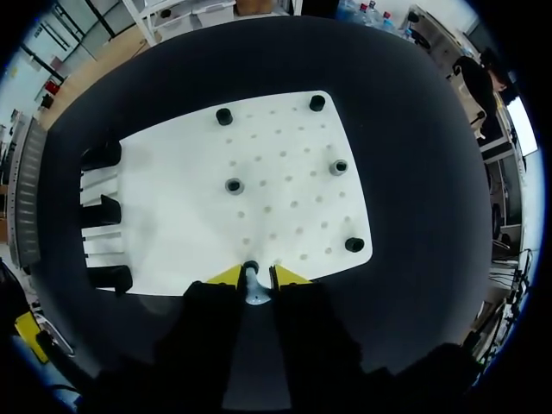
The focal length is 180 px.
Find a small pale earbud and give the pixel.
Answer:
(251, 292)

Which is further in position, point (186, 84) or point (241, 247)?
point (186, 84)

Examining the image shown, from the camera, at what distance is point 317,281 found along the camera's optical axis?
0.133m

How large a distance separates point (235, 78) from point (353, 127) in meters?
0.125

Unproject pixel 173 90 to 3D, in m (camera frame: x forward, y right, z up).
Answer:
(0.153, -0.098, 0.119)

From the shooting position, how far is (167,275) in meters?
0.129

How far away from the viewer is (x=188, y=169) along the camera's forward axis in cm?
13.7

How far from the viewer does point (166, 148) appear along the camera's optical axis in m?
0.139

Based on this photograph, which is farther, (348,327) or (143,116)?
(143,116)

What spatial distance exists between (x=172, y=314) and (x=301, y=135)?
0.645 ft

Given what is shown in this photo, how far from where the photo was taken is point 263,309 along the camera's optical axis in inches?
5.17

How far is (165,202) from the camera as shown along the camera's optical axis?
13.5 cm

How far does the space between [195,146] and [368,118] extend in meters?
0.166

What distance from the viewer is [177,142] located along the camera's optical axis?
0.459 feet

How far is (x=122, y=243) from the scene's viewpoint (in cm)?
13.0

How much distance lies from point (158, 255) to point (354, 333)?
196mm

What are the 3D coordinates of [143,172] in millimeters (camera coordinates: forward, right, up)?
(137, -109, 26)
